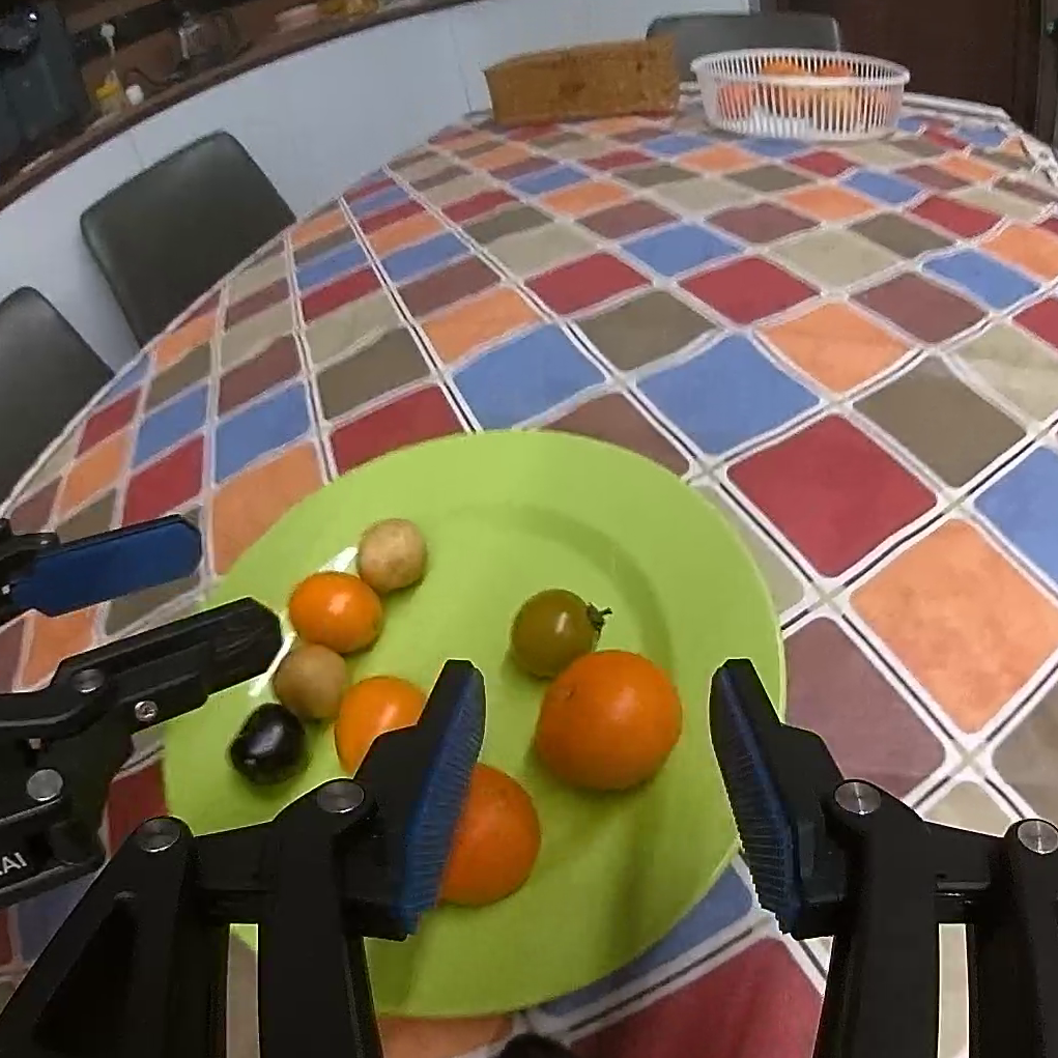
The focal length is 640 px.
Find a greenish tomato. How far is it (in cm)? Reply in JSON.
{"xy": [554, 632], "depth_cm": 19.1}
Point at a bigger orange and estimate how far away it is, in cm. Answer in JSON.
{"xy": [609, 720], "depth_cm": 15.7}
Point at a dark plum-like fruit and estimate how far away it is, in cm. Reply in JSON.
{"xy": [267, 744], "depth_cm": 17.5}
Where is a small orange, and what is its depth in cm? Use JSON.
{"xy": [337, 611], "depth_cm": 20.5}
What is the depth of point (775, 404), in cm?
28.7
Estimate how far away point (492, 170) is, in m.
0.632
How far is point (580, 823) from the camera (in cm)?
16.6
